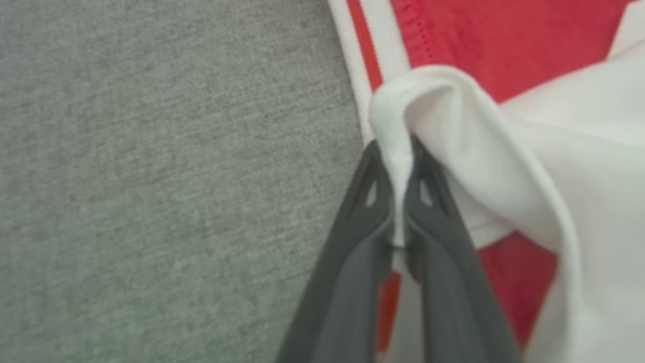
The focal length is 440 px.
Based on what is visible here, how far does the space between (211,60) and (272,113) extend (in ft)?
0.080

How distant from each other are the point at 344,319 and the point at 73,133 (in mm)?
89

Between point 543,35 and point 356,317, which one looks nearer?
point 356,317

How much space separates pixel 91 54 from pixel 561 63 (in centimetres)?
12.6

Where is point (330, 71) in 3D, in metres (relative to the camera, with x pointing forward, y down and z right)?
(0.111, -0.029, 0.002)

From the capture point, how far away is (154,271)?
10.2cm

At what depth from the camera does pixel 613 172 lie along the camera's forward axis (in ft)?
0.280

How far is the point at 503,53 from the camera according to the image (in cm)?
10.3

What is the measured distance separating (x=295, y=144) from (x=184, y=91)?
34 mm

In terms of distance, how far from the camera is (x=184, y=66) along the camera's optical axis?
0.387ft

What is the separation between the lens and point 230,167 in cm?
10.6

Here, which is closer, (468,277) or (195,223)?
(468,277)

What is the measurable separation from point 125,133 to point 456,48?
85 mm

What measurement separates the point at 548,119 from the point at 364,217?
0.163 ft

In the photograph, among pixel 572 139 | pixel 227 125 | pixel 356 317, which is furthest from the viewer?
pixel 227 125

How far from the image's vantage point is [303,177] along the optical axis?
103 millimetres

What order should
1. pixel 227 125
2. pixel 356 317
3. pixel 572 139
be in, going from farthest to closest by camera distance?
pixel 227 125 > pixel 572 139 > pixel 356 317

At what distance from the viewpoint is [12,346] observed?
10.2 cm

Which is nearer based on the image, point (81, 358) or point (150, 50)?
point (81, 358)

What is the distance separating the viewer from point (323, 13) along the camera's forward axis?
117mm

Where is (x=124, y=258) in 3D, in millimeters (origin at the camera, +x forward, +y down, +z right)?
(104, 16, -42)

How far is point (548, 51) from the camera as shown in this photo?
0.101 meters

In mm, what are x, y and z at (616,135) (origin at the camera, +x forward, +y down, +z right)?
(91, -10, 67)
